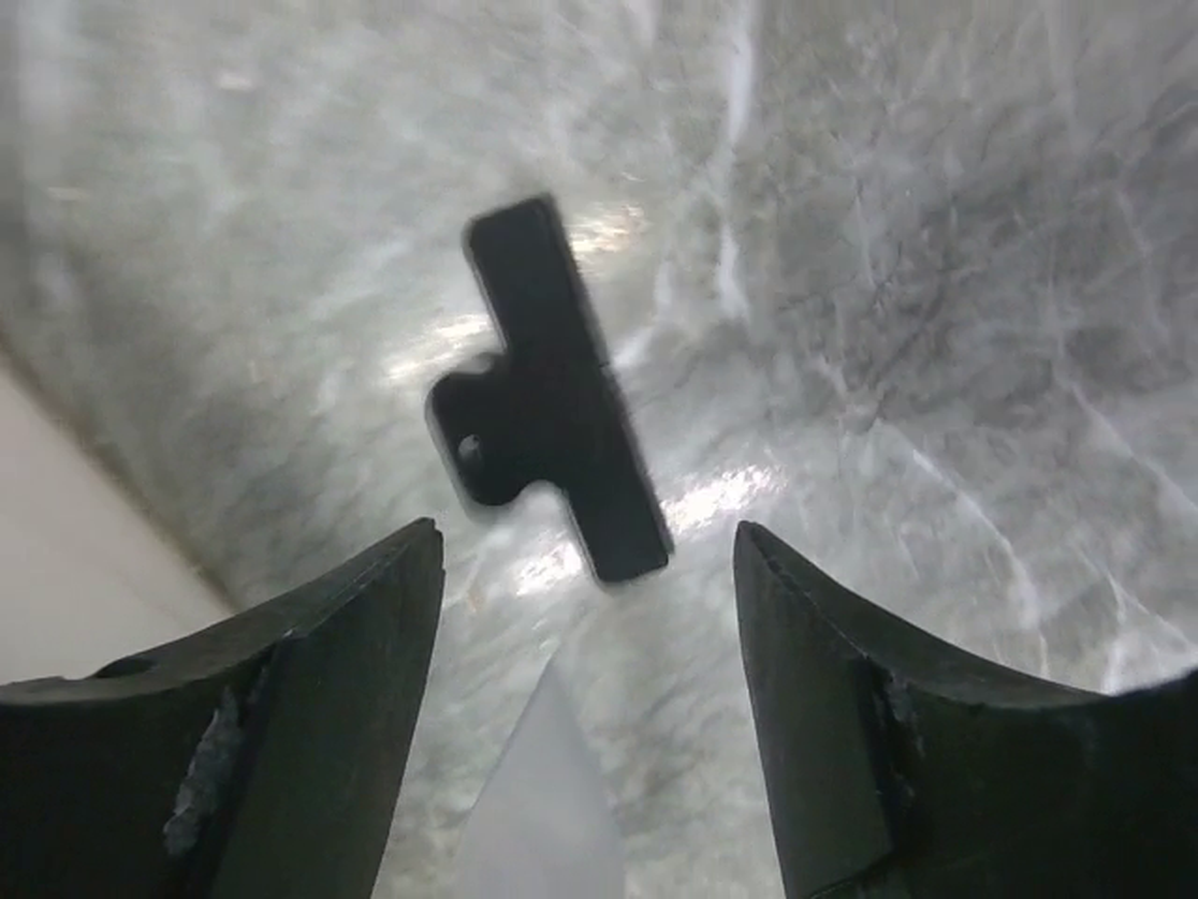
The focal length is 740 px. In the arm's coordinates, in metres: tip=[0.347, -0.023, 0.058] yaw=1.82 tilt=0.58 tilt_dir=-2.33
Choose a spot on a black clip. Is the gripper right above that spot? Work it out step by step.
Black clip: pixel (538, 416)
Going straight down, the gripper lands at: (655, 448)
Offset right in the picture ≈ -0.029 m
Offset up in the picture ≈ 0.008 m
Picture right, in the arm's axes = (cos(yaw), sin(yaw)) = (cos(1.82), sin(1.82)) = (-0.247, 0.969)
Picture up, in the arm's axes = (-sin(yaw), cos(yaw)) = (-0.969, -0.247)
Move = offset right * picture right + offset up * picture up = -0.029 * (-0.247, 0.969) + 0.008 * (-0.969, -0.247) = (-0.001, -0.030) m
Target = tip + move = (0.347, -0.023) + (-0.001, -0.030) = (0.346, -0.053) m
Length of the move = sqrt((-0.001)^2 + (-0.030)^2) = 0.030 m
Lined up (within 0.02 m)? 0.030 >= 0.02, so no
